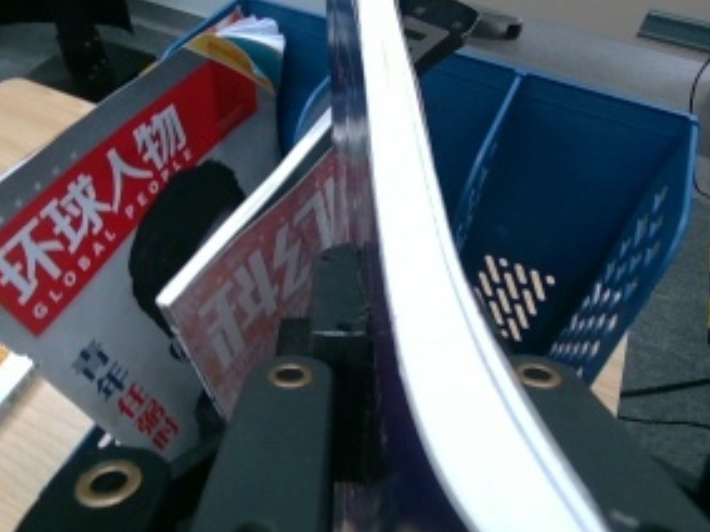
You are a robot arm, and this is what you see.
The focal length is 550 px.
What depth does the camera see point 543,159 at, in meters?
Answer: About 0.303 m
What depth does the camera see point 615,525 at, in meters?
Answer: About 0.049 m
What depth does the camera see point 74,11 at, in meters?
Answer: About 1.505 m
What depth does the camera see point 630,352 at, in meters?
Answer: About 1.191 m
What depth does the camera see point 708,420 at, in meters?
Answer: About 1.111 m
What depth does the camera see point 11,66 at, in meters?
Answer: About 1.689 m
